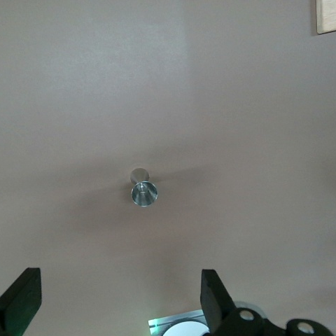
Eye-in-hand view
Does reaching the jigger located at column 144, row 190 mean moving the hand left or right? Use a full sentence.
With respect to the fingers, the jigger located at column 144, row 190 is located on the right.

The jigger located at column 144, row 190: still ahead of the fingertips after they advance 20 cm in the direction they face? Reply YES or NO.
YES.

